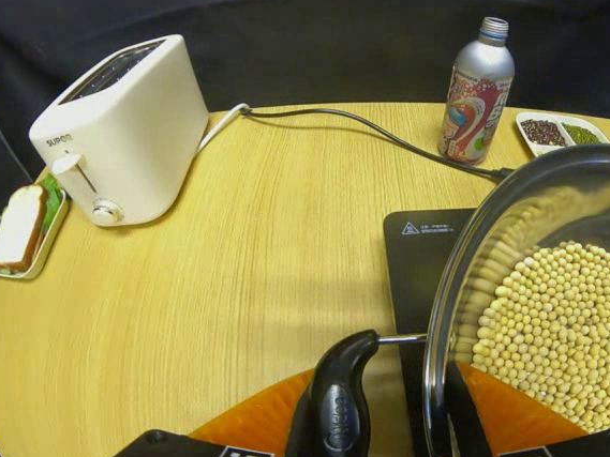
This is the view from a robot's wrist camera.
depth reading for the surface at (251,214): 34.2 cm
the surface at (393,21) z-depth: 42.2 cm
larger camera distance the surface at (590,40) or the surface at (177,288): the surface at (590,40)
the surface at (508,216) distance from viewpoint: 14.1 cm
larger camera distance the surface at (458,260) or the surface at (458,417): the surface at (458,260)
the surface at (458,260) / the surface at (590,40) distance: 63.9 cm
